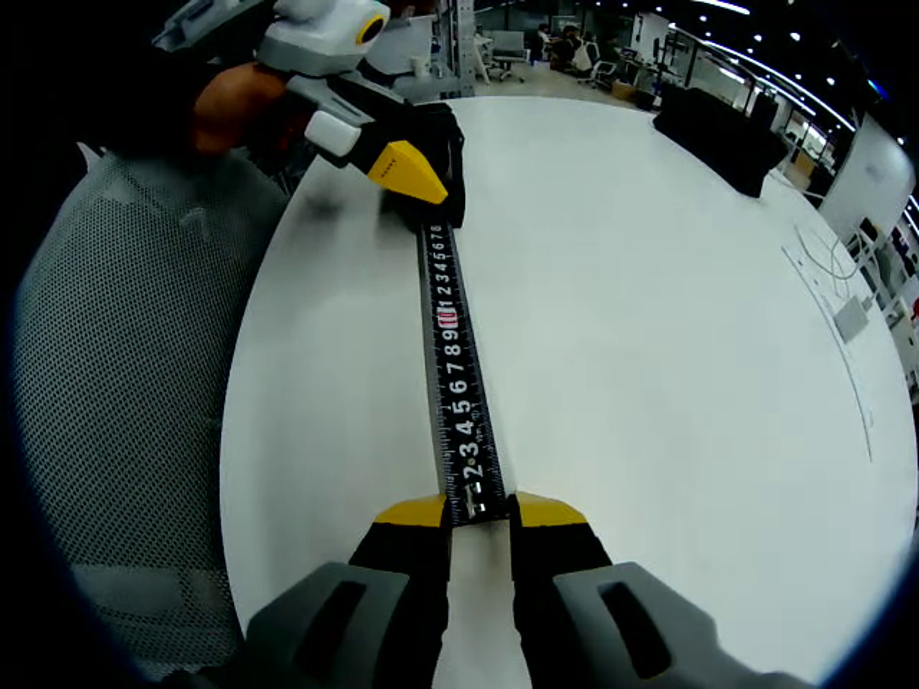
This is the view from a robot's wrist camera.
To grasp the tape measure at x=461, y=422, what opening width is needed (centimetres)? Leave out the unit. 2.5
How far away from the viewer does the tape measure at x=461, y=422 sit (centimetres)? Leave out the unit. 13.0
